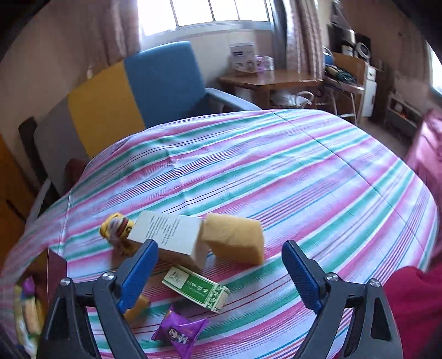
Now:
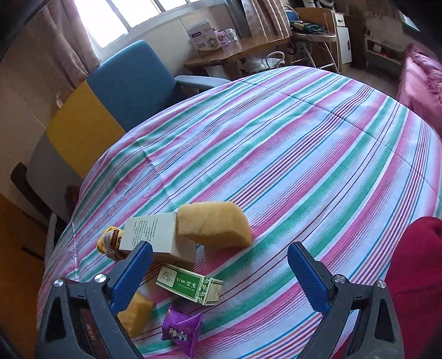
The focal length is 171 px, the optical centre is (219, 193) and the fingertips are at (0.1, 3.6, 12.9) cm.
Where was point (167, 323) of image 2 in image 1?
[168, 323]
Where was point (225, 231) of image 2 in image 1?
[249, 246]
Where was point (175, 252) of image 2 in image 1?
[194, 256]
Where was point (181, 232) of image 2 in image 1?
[205, 238]
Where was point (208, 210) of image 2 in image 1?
[237, 224]
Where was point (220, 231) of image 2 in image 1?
[245, 245]
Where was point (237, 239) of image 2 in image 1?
[254, 255]
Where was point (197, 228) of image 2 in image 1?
[224, 238]
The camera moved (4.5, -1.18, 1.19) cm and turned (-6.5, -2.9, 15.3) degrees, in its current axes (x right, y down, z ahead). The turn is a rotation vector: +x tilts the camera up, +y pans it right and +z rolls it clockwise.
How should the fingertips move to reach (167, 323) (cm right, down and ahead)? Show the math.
Match in image 1: (168, 323)
Lens distortion: too large to triangulate
Depth ~ 13.5 cm
Right of the camera ~ -5.5 cm
Down from the camera ~ 13.8 cm
Offset = (right, down, depth) - fingertips = (-5.5, 13.8, 13.5) - (0.1, 3.6, 12.9) = (-5.6, 10.2, 0.6) cm
Would the fingertips close on that exact spot? no
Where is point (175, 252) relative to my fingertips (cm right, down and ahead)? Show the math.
Match in image 1: (194, 256)
Lens distortion: small
With the camera's turn undone = (194, 256) rotated by (6.5, 2.9, -15.3) degrees = (218, 238)
Parallax in x = 218 - 175 = 43 px
Pixels from centre = 218 - 219 = -1 px
Depth = (focal length * move right - pixels from centre * move ahead) / parallax = (171 * 4.5 - (-1) * 1.19) / 43 = (769.5 - (-1.19)) / 43 = 770.69 / 43 = 17.9 cm
Right of the camera ~ -5.0 cm
Down from the camera ~ 6.7 cm
Offset = (right, down, depth) - fingertips = (-5.0, 6.7, 17.9) - (0.1, 3.6, 12.9) = (-5.1, 3.1, 5.0) cm
Would the fingertips close on that exact spot? no
